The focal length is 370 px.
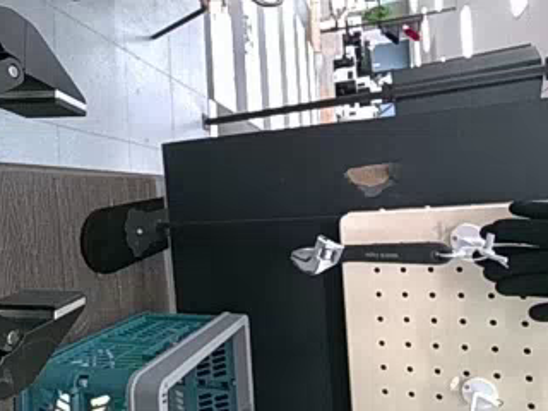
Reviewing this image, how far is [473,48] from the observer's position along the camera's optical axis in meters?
4.430

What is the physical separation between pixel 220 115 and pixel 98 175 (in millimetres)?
2303

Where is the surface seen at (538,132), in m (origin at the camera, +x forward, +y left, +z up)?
(0.460, -0.312, 0.086)

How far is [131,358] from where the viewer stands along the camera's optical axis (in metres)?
0.329

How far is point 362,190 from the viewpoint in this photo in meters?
0.510

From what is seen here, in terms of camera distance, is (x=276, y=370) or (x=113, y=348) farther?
(x=276, y=370)

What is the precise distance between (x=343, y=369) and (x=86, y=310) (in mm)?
347

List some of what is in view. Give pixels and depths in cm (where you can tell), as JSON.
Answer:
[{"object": "teal basket", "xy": [177, 355], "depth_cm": 32.4}, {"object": "pegboard", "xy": [430, 341], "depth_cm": 43.5}, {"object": "dark panel", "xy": [250, 187], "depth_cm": 54.9}, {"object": "black-handled wrench", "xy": [386, 254], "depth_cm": 36.3}, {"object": "white hook", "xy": [470, 240]}, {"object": "table", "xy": [36, 206], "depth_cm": 34.7}]

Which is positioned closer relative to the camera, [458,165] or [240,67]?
[458,165]

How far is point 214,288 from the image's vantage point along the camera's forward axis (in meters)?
0.564

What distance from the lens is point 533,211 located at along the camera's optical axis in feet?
1.129

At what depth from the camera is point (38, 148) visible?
3.914 feet

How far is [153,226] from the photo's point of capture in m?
0.522

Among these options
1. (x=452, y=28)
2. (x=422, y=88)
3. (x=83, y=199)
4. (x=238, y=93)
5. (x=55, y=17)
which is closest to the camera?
(x=83, y=199)

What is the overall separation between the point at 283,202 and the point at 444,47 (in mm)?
5029

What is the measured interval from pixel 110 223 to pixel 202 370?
0.720 feet

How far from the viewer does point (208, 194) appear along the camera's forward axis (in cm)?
56.6

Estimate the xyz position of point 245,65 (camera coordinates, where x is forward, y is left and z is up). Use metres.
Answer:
(3.006, 0.234, 1.141)
